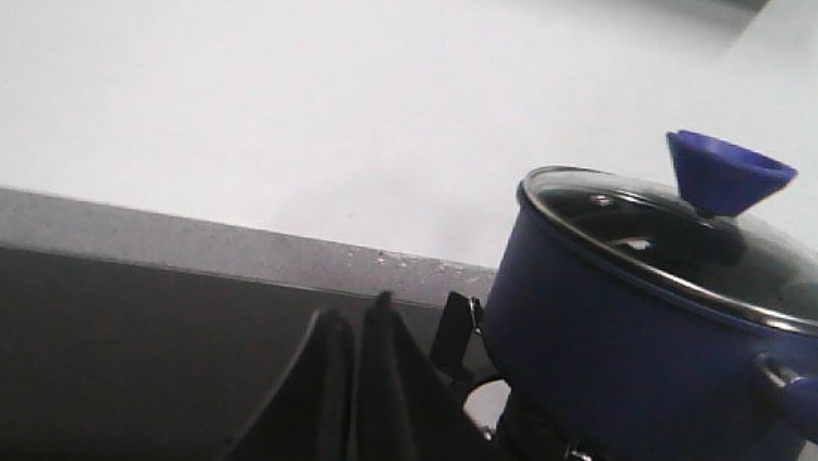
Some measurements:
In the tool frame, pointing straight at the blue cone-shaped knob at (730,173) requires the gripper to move down.
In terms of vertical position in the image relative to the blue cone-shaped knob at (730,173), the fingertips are further down.
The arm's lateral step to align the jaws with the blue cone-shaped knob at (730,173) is 17 centimeters to the right.
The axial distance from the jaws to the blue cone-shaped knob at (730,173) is 21 centimeters.
